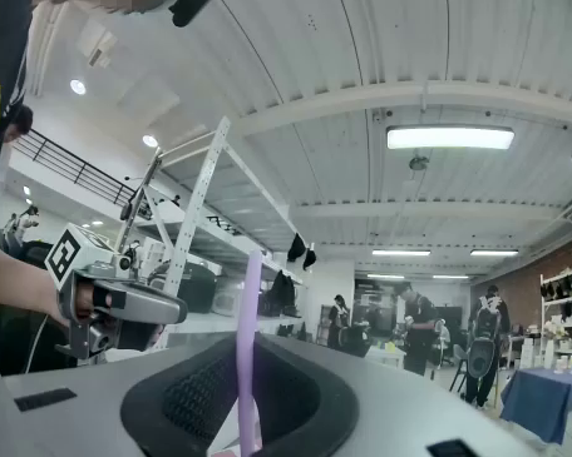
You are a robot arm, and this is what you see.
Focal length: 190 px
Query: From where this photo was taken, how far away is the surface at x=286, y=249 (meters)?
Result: 2.535 meters.
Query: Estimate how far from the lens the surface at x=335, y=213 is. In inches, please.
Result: 125.9 inches.
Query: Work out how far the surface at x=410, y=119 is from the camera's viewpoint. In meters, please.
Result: 1.587 meters.
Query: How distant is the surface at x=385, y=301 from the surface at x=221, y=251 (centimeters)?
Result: 594.9 centimeters.
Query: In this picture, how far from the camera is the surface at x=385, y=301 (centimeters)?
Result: 550.3 centimeters.
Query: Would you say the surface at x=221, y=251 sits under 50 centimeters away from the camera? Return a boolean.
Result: False
